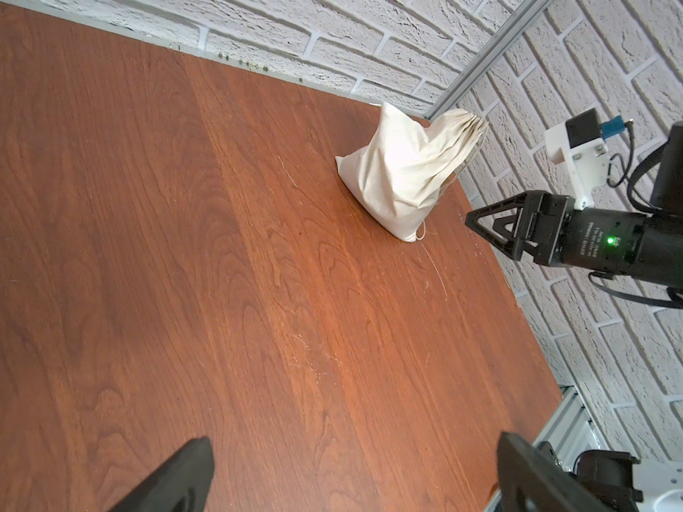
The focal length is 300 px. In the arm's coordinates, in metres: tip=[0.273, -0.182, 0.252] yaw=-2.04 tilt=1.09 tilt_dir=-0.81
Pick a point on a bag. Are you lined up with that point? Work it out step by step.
Bag: pixel (397, 173)
Spot straight below the gripper: (212, 456)
Gap right in the image ≈ 0.146 m
Gap up in the image ≈ 0.313 m
Image right, in the arm's axes = (cos(yaw), sin(yaw)) = (cos(-2.04), sin(-2.04)) = (-0.452, -0.892)
Image up, in the arm's axes = (-sin(yaw), cos(yaw)) = (0.892, -0.452)
Move = gap right · image right + gap up · image up = 0.146 · (-0.452, -0.892) + 0.313 · (0.892, -0.452) = (0.213, -0.272) m
Target = tip + move = (0.273, -0.182) + (0.213, -0.272) = (0.486, -0.454) m
Length of the move = √(0.213² + (-0.272)²) = 0.345 m
Lined up (within 0.02 m)? 0.345 ≥ 0.02, so no
